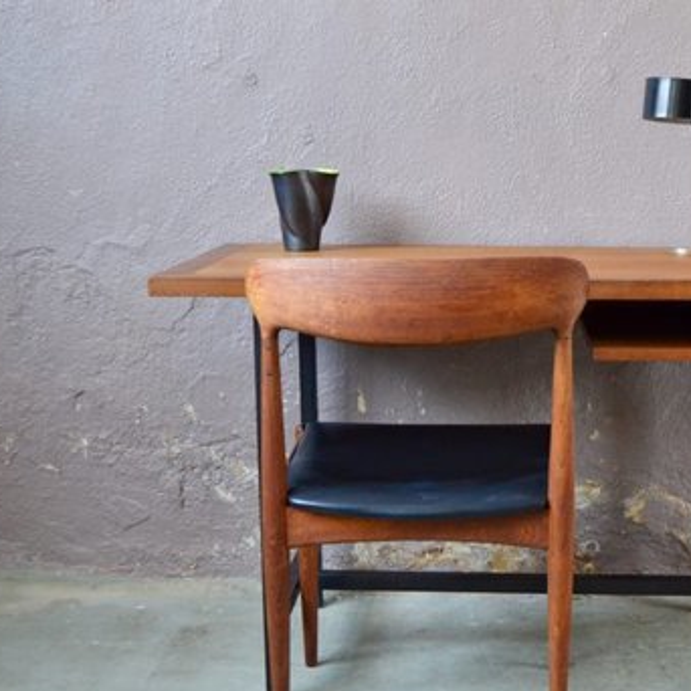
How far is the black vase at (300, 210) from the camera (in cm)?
223.4
